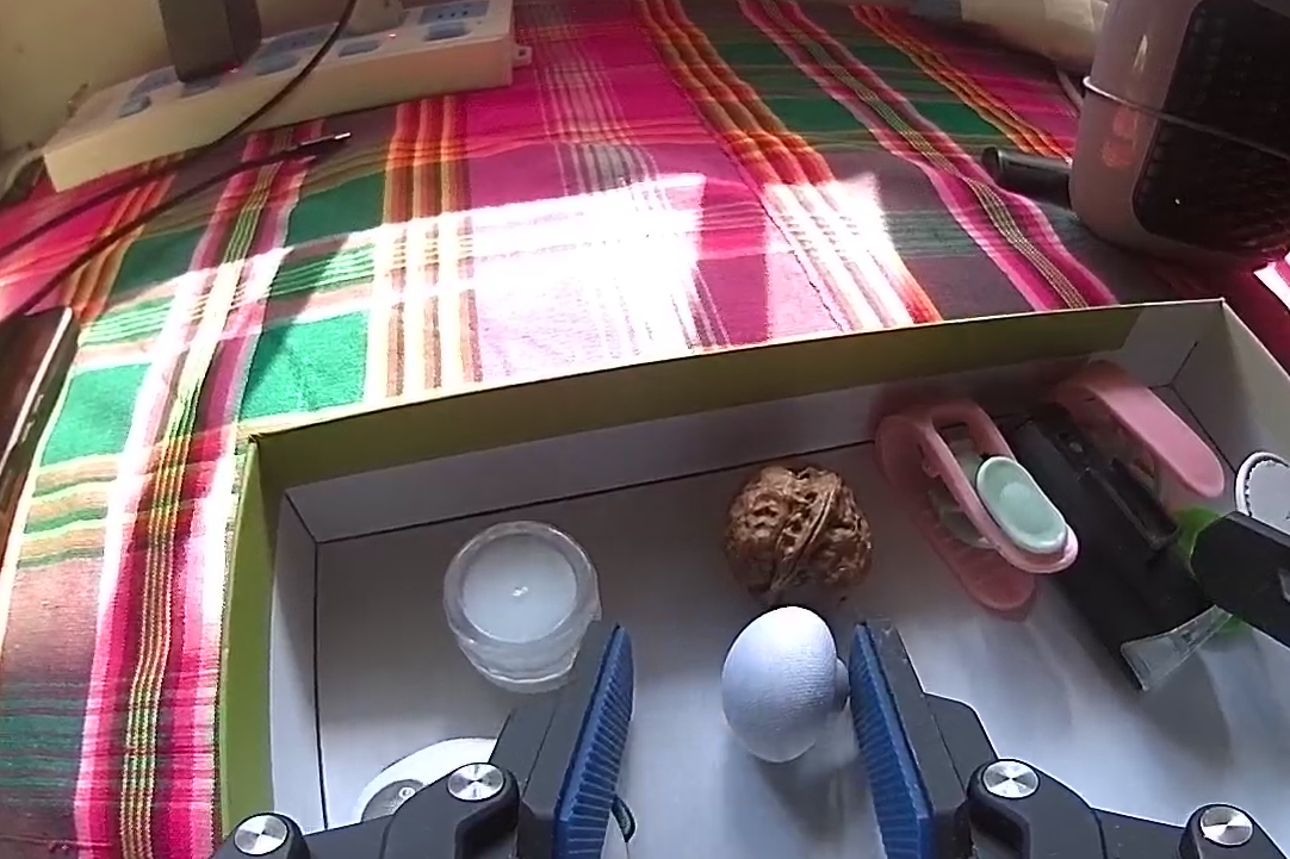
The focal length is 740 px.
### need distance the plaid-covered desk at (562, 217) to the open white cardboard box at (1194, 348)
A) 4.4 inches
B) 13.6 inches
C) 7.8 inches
C

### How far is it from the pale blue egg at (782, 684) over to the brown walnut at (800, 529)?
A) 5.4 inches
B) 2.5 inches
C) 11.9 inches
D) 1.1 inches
D

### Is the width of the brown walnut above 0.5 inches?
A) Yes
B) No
A

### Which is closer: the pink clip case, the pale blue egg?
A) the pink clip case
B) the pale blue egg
B

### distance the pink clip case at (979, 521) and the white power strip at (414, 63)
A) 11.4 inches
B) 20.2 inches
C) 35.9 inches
A

